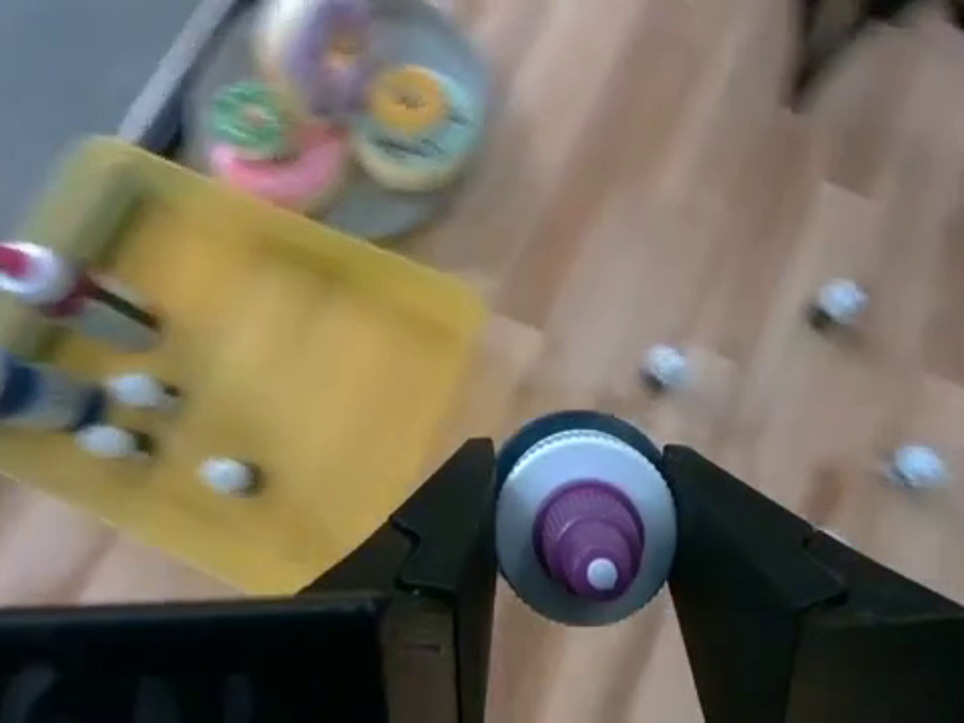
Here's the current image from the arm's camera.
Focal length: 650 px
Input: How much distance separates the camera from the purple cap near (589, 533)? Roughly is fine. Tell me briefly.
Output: Close to 3 inches.
